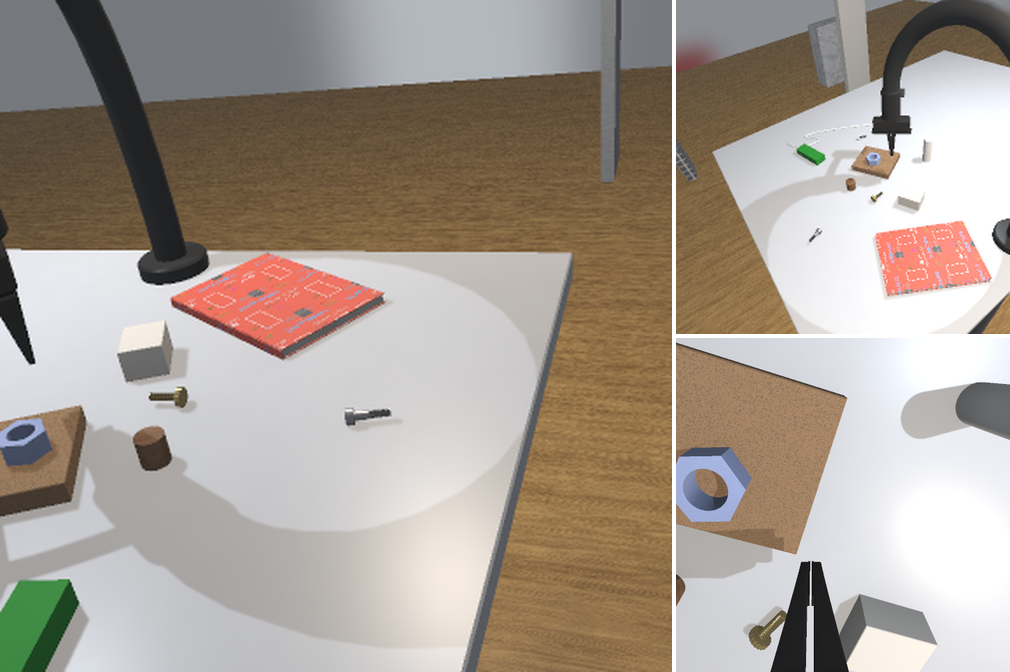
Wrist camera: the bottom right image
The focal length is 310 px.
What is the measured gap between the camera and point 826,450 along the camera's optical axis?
7.27 inches

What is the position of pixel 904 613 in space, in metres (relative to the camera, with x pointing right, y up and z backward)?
(0.048, -0.085, -0.255)

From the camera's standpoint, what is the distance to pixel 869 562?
0.243 m

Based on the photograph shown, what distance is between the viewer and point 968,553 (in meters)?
0.247

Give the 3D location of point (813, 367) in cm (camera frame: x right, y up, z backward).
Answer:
(-1.8, 8.1, -18.4)

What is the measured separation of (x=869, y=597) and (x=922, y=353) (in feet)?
0.579

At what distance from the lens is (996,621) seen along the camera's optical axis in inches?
10.91

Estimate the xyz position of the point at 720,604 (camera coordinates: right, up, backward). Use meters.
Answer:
(-0.100, -0.082, -0.247)

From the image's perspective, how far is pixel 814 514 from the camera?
22.3 cm

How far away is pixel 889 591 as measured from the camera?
0.256 m

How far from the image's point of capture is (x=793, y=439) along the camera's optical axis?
180 mm

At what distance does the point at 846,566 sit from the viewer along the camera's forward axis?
24.2 cm

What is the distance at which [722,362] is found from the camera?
160 mm
